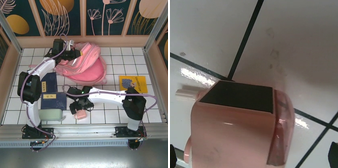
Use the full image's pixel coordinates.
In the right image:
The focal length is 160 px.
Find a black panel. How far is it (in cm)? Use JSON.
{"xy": [238, 95], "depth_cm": 10.9}
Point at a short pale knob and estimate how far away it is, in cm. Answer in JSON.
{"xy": [185, 94], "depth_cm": 14.6}
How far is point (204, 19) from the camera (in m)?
0.124
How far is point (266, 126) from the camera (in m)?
0.088
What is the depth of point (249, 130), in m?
0.089
